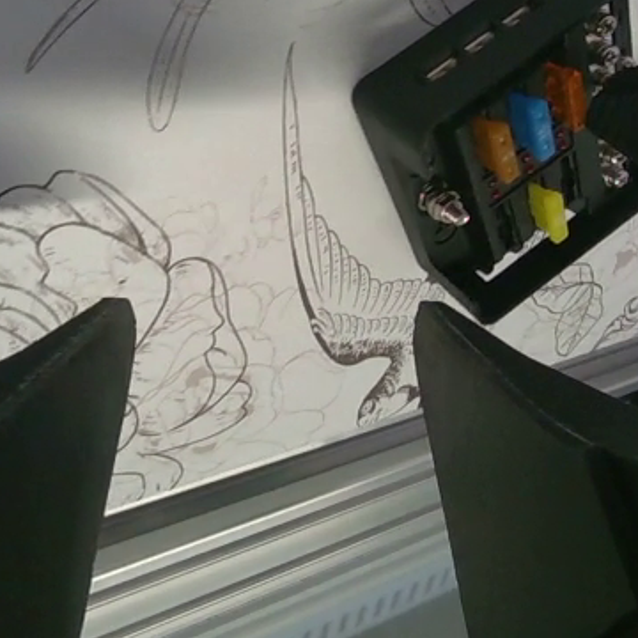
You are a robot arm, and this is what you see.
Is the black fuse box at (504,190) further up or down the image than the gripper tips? up
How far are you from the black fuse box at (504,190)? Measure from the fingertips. 92 millimetres
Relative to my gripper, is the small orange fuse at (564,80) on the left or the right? right
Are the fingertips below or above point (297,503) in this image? above
